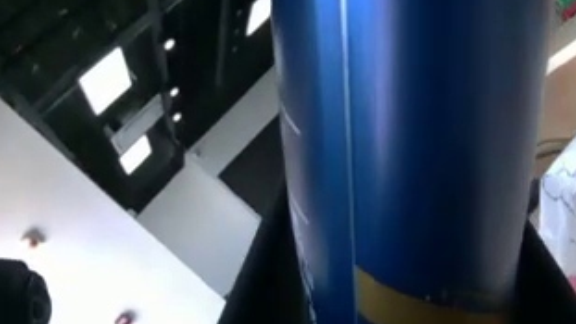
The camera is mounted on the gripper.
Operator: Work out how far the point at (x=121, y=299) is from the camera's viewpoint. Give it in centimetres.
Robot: Its depth is about 408.8 cm.
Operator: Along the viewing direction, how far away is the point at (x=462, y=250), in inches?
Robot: Looks like 2.4 in.
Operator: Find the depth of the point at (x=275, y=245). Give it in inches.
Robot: 3.7 in or so.
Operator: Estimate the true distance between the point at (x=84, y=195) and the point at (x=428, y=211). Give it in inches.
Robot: Around 168.7 in.
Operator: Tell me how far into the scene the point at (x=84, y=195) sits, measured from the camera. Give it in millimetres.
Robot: 4123 mm, roughly.
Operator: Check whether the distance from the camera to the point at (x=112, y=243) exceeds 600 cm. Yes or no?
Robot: no
